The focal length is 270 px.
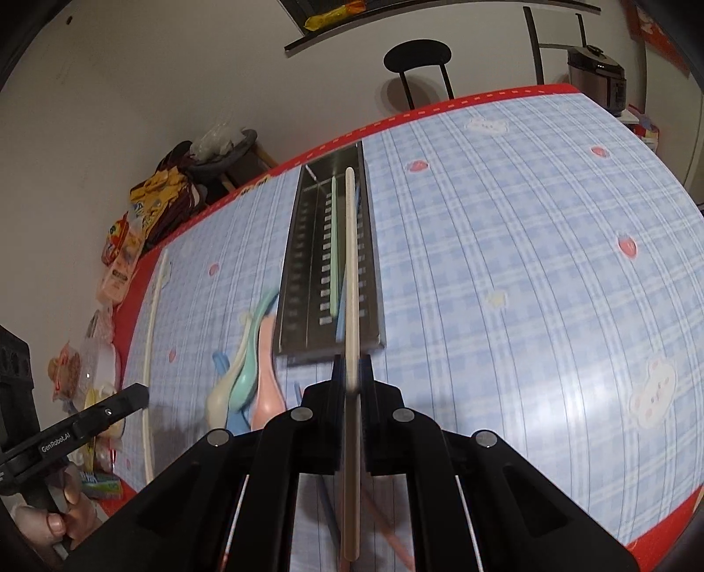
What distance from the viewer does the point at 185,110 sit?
2.880 ft

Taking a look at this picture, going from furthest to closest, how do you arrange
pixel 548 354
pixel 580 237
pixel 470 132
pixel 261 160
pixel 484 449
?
pixel 261 160 → pixel 470 132 → pixel 580 237 → pixel 548 354 → pixel 484 449

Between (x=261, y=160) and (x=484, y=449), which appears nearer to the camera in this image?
(x=484, y=449)

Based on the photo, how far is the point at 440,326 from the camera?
0.22 metres

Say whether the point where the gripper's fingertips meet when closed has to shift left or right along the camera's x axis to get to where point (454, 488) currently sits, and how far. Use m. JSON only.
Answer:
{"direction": "right", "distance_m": 0.023}

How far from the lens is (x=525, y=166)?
0.25 meters

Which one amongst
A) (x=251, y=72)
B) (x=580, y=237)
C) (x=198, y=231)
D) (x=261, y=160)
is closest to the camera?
(x=580, y=237)

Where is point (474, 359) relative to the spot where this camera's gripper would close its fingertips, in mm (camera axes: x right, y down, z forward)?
(96, 15, 62)

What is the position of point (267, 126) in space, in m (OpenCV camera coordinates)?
(-0.381, -0.768, 1.034)

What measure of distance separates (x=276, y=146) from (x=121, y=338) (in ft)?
3.46

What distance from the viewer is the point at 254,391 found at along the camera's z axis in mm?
256

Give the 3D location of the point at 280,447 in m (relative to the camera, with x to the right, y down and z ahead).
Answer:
(-0.019, 0.042, 0.064)

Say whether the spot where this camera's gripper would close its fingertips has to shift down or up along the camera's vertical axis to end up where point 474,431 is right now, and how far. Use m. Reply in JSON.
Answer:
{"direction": "down", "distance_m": 0.066}

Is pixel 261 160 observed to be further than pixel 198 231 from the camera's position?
Yes

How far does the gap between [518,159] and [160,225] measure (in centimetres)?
97.3

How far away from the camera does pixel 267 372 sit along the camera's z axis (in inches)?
9.84

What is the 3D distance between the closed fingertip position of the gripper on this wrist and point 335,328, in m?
0.13

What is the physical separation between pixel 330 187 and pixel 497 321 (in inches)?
11.64

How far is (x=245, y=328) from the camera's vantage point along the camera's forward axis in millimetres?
302

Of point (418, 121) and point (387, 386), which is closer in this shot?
point (387, 386)

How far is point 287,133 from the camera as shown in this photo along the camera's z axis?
1082mm

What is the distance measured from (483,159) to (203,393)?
467 mm

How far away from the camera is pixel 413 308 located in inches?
9.29

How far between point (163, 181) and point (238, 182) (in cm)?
47.7

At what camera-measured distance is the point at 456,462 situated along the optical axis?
0.07 meters

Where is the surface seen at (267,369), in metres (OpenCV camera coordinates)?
(-0.082, 0.076, 0.251)

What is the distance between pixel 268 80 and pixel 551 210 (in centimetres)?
117.3
